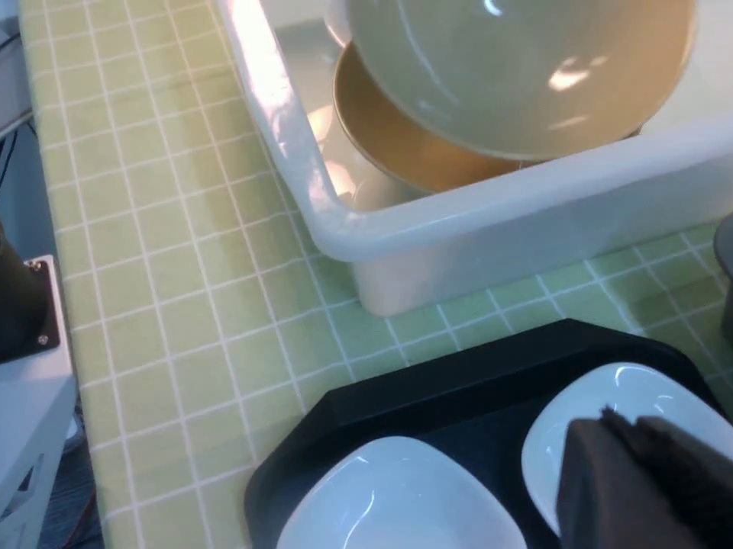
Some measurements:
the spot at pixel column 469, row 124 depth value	47.1 cm
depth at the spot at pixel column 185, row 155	59.0 cm
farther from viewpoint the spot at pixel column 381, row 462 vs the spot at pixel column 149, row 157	the spot at pixel column 149, row 157
